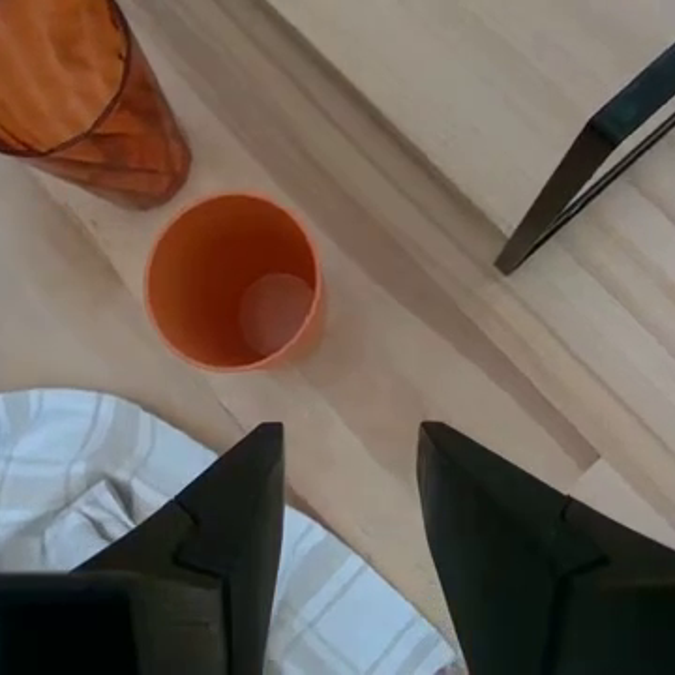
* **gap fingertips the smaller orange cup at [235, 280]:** 24.6 cm
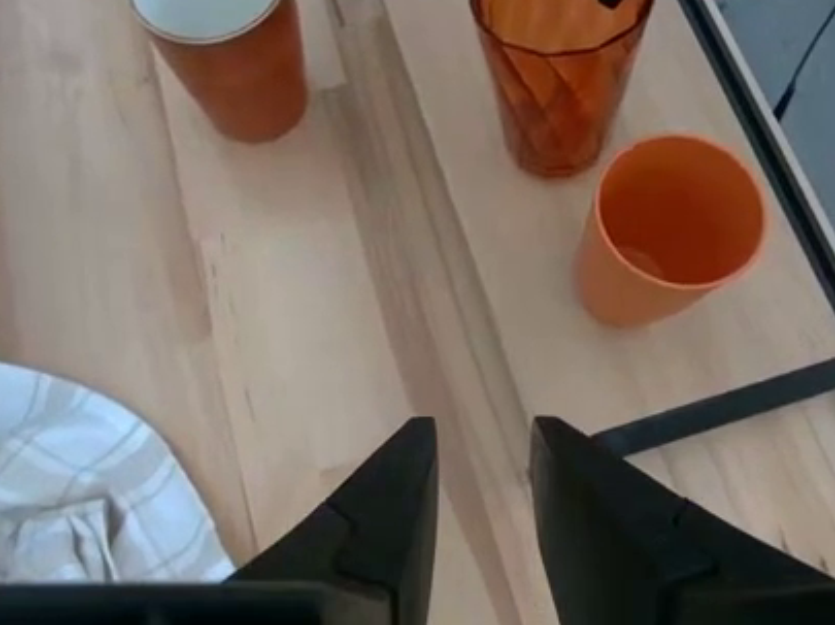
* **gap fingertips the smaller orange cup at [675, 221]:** 29.3 cm
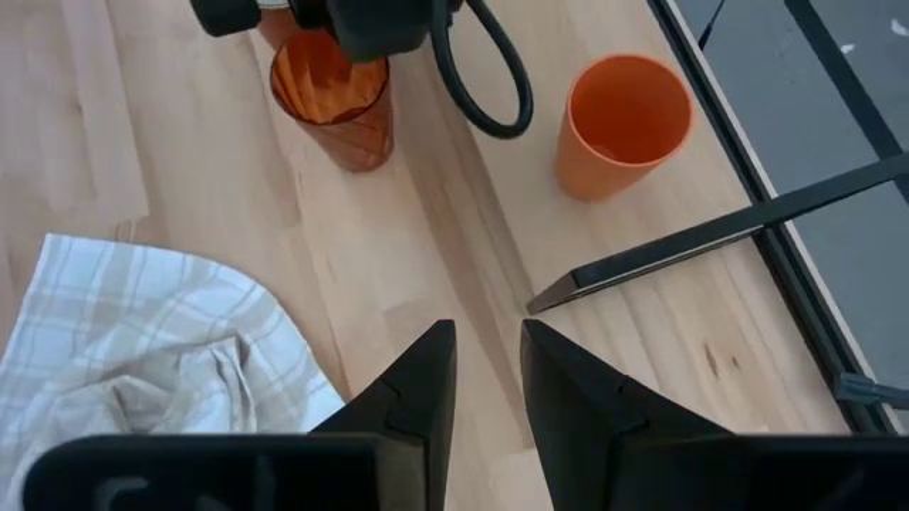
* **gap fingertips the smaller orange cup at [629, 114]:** 28.9 cm
